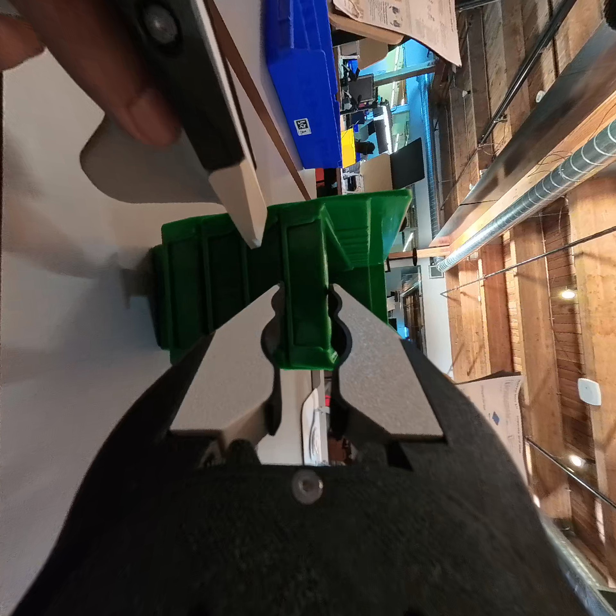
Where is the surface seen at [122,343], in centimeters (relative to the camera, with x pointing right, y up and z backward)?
(-12.1, -2.3, -16.8)

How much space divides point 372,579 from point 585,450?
203.01 inches

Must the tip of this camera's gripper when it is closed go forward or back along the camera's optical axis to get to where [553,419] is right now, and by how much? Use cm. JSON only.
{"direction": "forward", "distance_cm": 357.3}

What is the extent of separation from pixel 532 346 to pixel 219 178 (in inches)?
200.11

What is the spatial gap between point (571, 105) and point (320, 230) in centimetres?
346.5

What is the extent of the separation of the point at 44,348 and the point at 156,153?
0.374 ft

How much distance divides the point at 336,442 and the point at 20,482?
4789 millimetres

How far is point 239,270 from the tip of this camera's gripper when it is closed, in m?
0.045

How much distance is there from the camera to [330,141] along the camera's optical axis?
23.59 inches

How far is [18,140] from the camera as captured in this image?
12.3 centimetres

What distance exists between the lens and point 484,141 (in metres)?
4.568

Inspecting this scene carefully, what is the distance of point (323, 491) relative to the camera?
0.164 ft

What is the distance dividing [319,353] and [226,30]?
417 mm

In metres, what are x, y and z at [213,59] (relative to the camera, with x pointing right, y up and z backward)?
(-0.022, 0.059, -0.061)

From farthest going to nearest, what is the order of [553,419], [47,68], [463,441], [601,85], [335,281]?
[553,419] > [601,85] > [335,281] > [47,68] > [463,441]

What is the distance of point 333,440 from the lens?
168.94 inches

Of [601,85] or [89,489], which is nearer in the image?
[89,489]

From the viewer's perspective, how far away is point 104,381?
0.511ft

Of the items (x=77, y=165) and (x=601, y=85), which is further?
(x=601, y=85)

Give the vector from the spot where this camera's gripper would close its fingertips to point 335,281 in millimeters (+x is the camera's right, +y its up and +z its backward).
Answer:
(44, 29, -271)

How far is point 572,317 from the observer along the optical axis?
3416mm

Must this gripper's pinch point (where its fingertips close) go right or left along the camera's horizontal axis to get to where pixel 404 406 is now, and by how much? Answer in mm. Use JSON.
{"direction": "right", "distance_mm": 26}

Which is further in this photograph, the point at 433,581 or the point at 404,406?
the point at 404,406

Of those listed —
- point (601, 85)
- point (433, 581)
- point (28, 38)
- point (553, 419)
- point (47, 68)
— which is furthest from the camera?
point (553, 419)

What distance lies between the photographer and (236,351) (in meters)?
0.087

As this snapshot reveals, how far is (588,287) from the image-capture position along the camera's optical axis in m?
2.700

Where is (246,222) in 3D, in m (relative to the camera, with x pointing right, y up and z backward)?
(-0.028, 0.039, -0.118)
